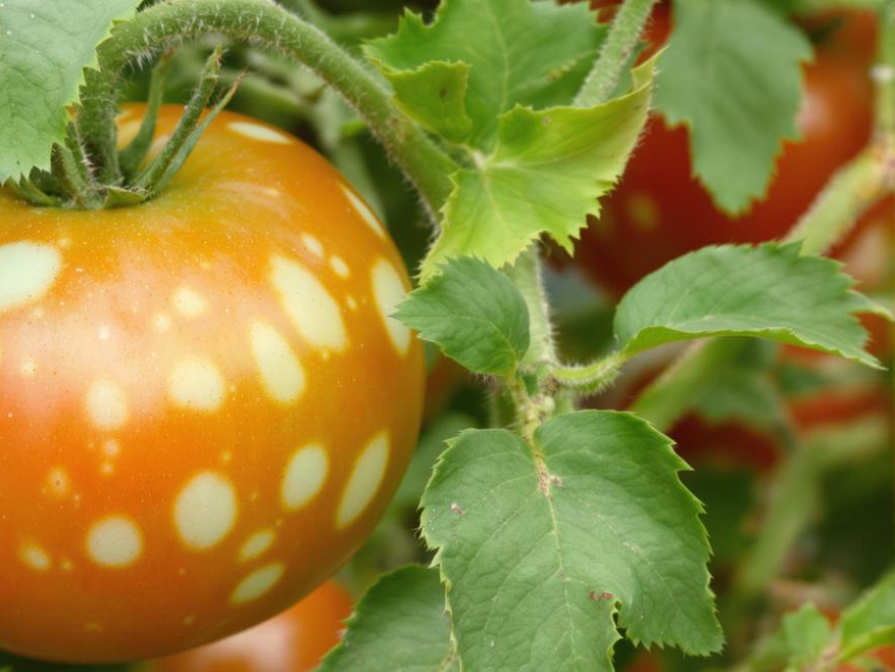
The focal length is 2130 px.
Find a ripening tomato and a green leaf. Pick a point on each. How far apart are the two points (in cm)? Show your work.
Ripening tomato: at (107, 391), depth ~ 24.5 cm
Green leaf: at (747, 300), depth ~ 26.6 cm
Offset in the image plane ~ 7.9 cm
Depth offset = 26.6 - 24.5 = 2.1 cm
Straight-line distance = sqrt(offset in the image plane**2 + depth offset**2) = sqrt(7.9**2 + 2.1**2) = 8.2 cm
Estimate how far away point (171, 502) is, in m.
0.251
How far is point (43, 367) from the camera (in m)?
0.246
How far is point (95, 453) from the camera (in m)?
0.247
